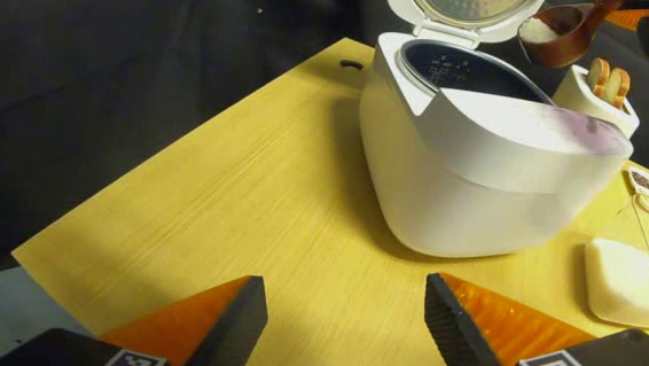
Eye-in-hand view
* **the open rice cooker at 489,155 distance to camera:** 238mm.
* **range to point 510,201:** 274mm.
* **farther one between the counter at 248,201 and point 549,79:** Point 549,79.
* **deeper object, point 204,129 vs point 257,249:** Point 204,129.
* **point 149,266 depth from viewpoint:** 277mm.
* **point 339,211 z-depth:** 384mm.
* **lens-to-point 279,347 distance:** 259mm.
